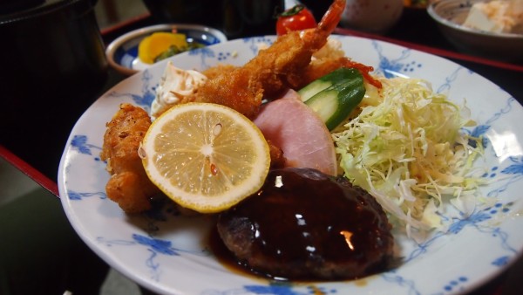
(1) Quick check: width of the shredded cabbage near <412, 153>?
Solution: 8.7 cm.
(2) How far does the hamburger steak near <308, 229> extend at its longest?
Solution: 8.0 cm.
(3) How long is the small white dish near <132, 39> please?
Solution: 10.0 cm.
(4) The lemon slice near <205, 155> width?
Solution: 6.4 cm.
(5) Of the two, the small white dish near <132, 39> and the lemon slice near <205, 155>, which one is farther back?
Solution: The small white dish.
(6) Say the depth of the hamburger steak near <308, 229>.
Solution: 26.1 cm.
